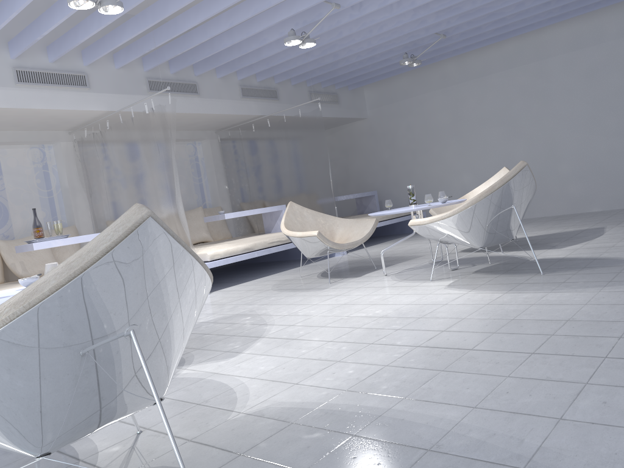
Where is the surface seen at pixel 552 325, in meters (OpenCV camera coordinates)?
(1.06, 0.40, 2.38)

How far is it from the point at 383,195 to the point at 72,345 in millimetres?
8366

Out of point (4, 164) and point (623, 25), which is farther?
point (623, 25)

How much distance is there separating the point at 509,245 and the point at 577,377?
3598 millimetres

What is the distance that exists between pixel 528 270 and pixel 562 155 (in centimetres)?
430

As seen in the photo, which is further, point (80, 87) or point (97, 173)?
point (97, 173)

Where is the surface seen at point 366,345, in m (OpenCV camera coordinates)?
(0.26, 0.52, 2.54)

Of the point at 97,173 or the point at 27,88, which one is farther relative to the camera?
the point at 97,173

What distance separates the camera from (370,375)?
6.93 feet

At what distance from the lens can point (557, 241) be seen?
4.95 metres

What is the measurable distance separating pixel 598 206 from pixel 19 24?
7.05 meters

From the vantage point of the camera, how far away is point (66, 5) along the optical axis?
4195mm

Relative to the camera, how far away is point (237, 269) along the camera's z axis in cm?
725

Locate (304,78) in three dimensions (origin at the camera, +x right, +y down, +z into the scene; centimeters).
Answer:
(-11, -222, 769)

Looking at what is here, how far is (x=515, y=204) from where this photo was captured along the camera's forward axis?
12.0 ft

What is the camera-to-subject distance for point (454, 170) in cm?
841

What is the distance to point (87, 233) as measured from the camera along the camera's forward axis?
640 cm

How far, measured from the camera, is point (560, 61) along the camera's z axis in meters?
7.21

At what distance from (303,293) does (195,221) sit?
3.49 meters

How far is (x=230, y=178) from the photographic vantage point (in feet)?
26.0

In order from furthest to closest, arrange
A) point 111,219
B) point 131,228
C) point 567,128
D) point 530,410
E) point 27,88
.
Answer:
point 567,128 > point 111,219 > point 27,88 > point 530,410 > point 131,228

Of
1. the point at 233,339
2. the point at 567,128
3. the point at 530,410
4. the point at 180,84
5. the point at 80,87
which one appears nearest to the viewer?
the point at 530,410

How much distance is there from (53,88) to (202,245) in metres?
2.54
